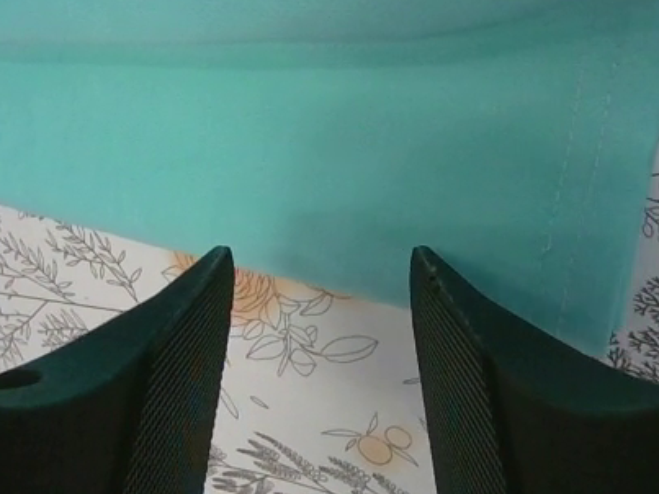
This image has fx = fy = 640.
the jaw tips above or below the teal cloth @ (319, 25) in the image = below
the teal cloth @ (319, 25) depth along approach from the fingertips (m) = 0.055
